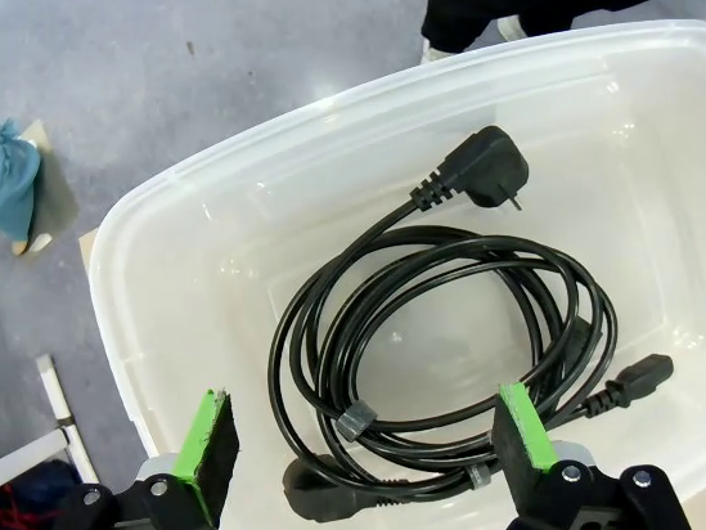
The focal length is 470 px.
How far into the scene is the surface at (x=662, y=218), counting from the camera in cm? Number only.

25.8

How far into the scene is the surface at (x=296, y=57), counting from the camera in cm? Number only.

118.1

How far into the scene is the surface at (x=66, y=23), counting from the camera in cm? Number only.

124.1

How far into the scene is the surface at (x=228, y=108), counting from the camera in cm? Number only.

119.5

